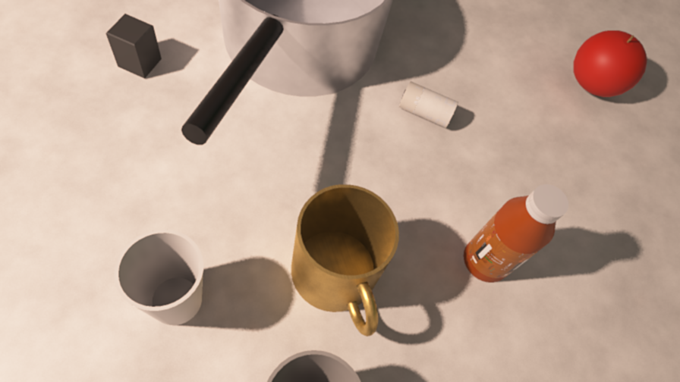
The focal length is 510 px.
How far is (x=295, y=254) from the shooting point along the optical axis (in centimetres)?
44.3

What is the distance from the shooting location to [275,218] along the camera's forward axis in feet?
1.73

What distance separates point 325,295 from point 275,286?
0.07 meters

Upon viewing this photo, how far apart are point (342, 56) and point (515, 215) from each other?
0.831 ft

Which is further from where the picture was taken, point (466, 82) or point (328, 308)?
point (466, 82)

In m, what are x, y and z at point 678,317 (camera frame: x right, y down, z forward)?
(0.352, 0.132, 0.534)

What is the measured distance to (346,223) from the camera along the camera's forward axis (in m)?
0.50

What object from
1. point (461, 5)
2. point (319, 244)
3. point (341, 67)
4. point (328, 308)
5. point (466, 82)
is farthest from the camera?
point (461, 5)

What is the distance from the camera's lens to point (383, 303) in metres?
0.50

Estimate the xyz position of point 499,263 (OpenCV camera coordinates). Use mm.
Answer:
(150, 68, 480)

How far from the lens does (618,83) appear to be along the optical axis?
618mm

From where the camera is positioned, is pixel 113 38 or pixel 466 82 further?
pixel 466 82

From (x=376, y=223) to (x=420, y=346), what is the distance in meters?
0.13

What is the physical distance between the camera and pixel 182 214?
515mm

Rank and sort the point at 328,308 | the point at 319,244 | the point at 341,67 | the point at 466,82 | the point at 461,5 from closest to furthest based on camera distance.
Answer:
the point at 328,308 → the point at 319,244 → the point at 341,67 → the point at 466,82 → the point at 461,5

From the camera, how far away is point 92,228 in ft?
1.63

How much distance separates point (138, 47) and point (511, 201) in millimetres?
412

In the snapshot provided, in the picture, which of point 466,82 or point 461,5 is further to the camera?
point 461,5

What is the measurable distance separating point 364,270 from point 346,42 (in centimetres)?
23.8

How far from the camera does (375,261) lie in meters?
0.50

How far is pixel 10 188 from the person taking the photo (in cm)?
50.4

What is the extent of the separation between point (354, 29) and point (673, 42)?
0.52 meters

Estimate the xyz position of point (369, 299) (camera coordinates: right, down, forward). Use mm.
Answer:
(23, 86, 410)
